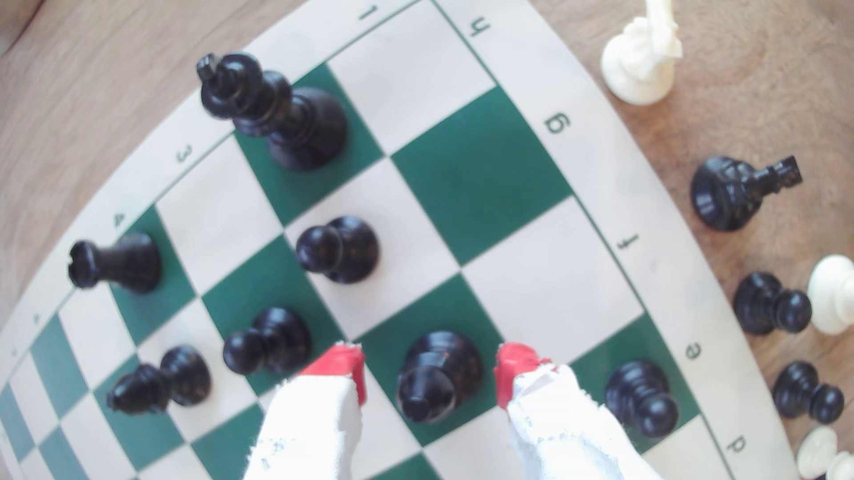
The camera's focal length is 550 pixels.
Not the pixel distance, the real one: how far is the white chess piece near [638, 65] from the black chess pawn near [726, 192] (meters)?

0.040

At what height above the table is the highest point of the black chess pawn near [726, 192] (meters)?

0.037

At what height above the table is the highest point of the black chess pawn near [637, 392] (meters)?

0.030

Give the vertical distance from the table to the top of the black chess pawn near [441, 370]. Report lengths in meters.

0.041

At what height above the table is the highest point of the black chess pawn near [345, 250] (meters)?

0.030

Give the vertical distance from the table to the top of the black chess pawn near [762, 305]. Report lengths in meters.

0.029

